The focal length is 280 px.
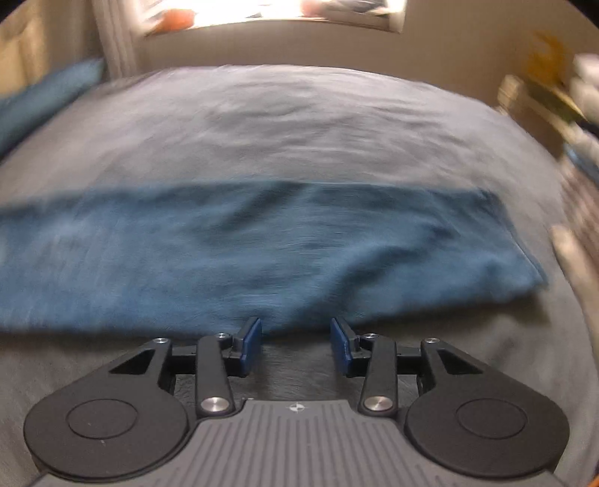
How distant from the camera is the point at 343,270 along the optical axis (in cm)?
18.5

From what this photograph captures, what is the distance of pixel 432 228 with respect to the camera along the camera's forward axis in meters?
0.219

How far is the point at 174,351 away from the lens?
8.5 centimetres

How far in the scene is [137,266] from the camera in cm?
18.7

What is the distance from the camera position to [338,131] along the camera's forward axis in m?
0.344

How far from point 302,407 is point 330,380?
9.3 cm

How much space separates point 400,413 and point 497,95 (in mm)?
1548

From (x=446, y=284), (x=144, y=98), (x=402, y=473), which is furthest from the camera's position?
(x=144, y=98)

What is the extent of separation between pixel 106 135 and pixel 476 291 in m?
0.568

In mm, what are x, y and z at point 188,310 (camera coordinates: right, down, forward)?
(-70, 34, 167)

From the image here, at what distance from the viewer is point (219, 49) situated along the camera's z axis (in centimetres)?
114.1

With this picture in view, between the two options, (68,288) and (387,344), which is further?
(68,288)

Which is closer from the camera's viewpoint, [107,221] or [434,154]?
[107,221]

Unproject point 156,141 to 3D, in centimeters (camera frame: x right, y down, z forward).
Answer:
(-20.1, -16.4, 33.6)

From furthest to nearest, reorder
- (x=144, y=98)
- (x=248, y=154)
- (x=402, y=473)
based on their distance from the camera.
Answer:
(x=144, y=98)
(x=248, y=154)
(x=402, y=473)

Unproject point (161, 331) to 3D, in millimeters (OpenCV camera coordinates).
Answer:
(-85, 47, 157)

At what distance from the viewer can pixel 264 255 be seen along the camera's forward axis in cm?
19.7

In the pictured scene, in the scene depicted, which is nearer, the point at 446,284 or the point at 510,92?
the point at 446,284

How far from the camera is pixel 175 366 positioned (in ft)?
0.270

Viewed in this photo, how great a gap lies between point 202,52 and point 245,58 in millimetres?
265

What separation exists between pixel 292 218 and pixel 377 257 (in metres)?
0.075

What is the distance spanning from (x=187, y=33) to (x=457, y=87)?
1449 millimetres

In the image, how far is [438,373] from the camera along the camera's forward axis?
2.66 inches
